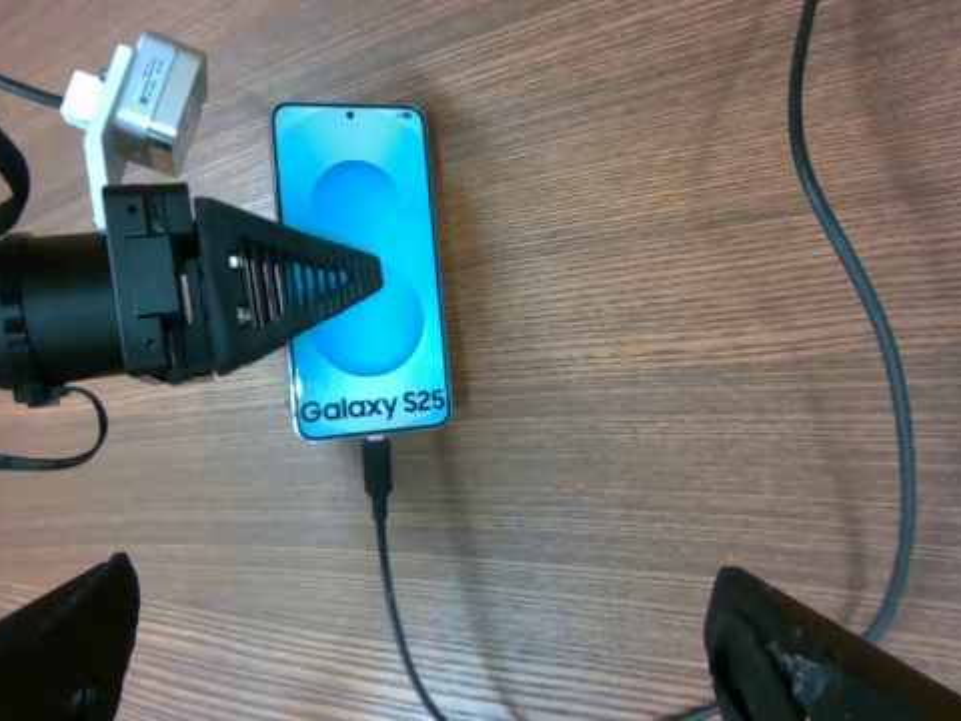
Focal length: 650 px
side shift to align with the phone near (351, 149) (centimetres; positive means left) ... 3.2
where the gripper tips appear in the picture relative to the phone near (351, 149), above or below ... below
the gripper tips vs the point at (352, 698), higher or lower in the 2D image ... higher
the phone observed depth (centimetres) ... 28.2
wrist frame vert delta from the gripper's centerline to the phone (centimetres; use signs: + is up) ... 3.7
